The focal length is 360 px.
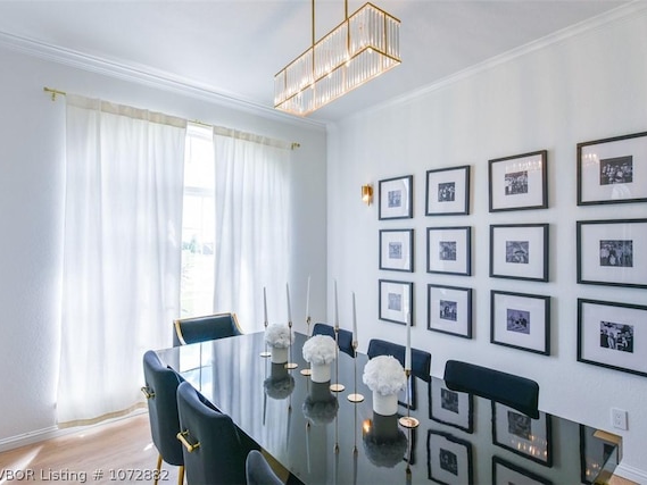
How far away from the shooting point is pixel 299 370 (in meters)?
1.96

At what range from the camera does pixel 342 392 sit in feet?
5.48

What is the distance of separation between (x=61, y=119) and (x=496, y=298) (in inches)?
141

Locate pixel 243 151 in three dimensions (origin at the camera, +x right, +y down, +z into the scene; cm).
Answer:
(-80, -92, 365)

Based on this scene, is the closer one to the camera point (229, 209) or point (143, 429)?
point (143, 429)

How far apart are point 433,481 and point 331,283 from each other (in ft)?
11.0

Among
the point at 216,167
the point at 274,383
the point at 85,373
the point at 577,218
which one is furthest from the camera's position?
the point at 216,167

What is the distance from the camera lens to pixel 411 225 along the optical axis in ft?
11.2

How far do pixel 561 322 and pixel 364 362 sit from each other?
4.69 feet

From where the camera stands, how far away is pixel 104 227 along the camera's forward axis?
2871mm

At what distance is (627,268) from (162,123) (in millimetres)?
3577

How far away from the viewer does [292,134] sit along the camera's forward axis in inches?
162

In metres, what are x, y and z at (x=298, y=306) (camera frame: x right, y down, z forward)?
(-0.28, 0.72, 4.07)

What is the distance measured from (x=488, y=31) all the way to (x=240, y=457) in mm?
2819

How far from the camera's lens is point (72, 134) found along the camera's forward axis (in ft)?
9.06

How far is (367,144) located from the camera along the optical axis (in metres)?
3.88

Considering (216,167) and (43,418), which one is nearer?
(43,418)

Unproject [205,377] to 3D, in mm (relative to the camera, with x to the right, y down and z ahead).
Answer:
(-609, 699, 1874)

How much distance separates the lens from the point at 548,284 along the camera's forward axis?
248 cm

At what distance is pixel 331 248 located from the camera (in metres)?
4.34

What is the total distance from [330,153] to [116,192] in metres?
2.36

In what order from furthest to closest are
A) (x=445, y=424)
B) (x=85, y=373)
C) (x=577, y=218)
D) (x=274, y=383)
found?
(x=85, y=373) > (x=577, y=218) > (x=274, y=383) > (x=445, y=424)

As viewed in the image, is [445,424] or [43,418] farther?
[43,418]
